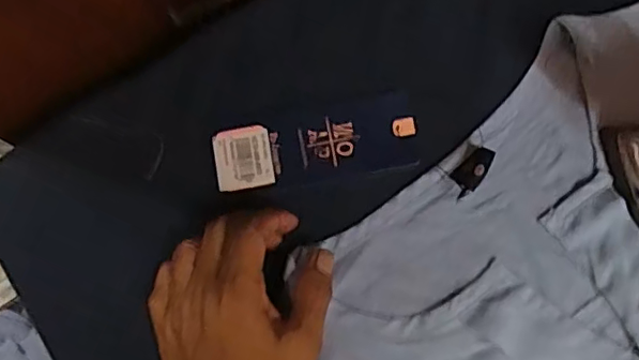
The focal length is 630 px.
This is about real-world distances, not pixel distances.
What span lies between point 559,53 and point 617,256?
124mm

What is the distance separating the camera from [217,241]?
0.328 meters

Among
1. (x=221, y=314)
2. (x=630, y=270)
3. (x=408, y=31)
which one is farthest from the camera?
(x=408, y=31)

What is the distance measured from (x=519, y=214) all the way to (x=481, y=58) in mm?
97

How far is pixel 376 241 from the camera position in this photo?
354mm

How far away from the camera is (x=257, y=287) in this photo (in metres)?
0.311

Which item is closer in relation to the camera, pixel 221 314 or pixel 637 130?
pixel 221 314

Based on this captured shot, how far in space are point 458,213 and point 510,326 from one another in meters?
0.068

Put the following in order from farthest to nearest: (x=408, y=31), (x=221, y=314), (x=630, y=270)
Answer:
(x=408, y=31) → (x=630, y=270) → (x=221, y=314)

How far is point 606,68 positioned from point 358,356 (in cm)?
22.2

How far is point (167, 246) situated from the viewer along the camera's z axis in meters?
0.354

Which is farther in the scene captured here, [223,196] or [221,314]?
[223,196]

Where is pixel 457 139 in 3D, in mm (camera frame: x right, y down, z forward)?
(80, -23, 362)

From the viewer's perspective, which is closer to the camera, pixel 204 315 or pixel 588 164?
pixel 204 315

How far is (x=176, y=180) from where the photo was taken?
1.192 ft

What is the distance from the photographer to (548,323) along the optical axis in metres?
0.340

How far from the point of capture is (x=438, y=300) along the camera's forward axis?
1.144ft

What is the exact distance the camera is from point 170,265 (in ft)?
1.127

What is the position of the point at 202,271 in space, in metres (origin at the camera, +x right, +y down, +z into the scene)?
(-0.060, 0.047, 0.325)

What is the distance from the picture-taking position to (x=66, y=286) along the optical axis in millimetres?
362

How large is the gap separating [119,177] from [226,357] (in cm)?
12.7

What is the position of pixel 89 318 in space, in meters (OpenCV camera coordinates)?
(-0.130, 0.079, 0.358)

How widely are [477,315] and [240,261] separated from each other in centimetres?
13.5
